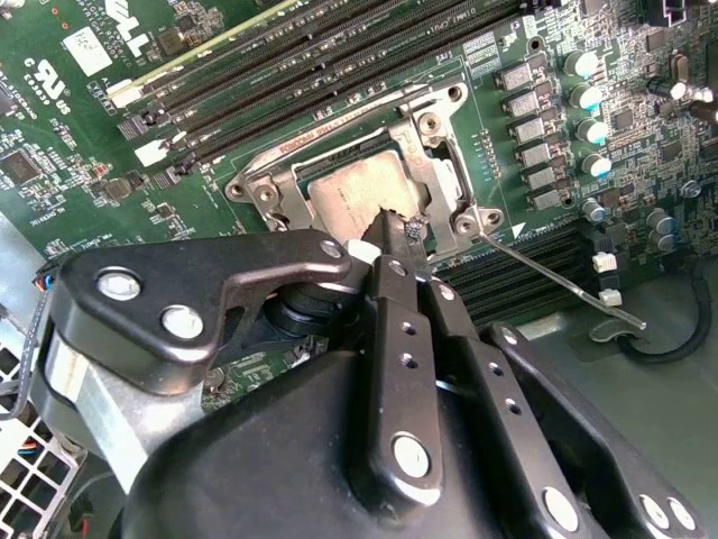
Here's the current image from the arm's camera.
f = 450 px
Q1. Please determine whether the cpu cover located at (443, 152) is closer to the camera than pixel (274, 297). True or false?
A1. False.

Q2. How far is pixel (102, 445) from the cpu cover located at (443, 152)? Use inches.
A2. 5.9

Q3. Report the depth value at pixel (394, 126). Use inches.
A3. 6.3

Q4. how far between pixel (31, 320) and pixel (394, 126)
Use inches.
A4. 8.4

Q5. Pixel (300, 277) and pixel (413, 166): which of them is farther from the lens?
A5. pixel (413, 166)

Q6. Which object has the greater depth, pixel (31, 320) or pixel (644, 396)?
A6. pixel (31, 320)

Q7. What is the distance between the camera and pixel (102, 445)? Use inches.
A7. 2.7

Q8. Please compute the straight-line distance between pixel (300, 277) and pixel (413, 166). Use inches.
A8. 3.4

